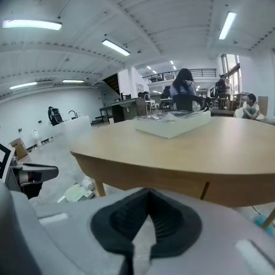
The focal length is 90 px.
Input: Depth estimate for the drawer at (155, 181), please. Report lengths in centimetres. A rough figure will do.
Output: Somewhere near 13 centimetres.
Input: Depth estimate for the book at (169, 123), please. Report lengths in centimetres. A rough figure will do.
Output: Somewhere near 19 centimetres.
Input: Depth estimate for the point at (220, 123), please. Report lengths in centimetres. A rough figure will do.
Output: Somewhere near 26 centimetres.
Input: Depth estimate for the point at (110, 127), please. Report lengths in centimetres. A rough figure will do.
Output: Somewhere near 48 centimetres.
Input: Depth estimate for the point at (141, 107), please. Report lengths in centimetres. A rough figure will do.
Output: Somewhere near 215 centimetres.
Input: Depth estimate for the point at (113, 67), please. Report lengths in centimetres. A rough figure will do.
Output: Somewhere near 406 centimetres.
